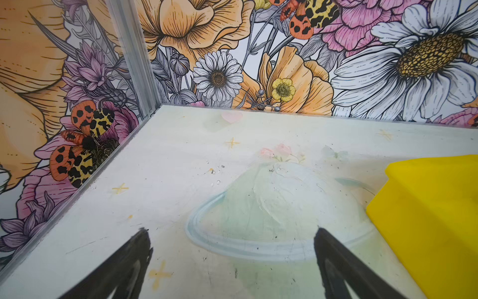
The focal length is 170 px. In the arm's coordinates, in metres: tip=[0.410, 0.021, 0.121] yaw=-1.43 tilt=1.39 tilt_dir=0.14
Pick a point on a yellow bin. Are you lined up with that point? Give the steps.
Yellow bin: at (422, 211)
Going straight down, the gripper lands at: (231, 298)
Error right in the image ≈ 0.176 m
Error up in the image ≈ 0.042 m
Image right, in the arm's axes = (cos(yaw), sin(yaw)) = (cos(-1.43), sin(-1.43)) = (0.140, -0.990)
Image up, in the arm's axes = (-sin(yaw), cos(yaw)) = (0.990, 0.140)
Move = error right * image right + error up * image up = 0.176 * (0.140, -0.990) + 0.042 * (0.990, 0.140) = (0.066, -0.168) m
New position = tip + move = (0.410, 0.021) + (0.066, -0.168) = (0.476, -0.147) m
Length of the move = sqrt(0.066^2 + (-0.168)^2) = 0.180 m
Lined up (within 0.02 m)? 0.180 >= 0.02, so no
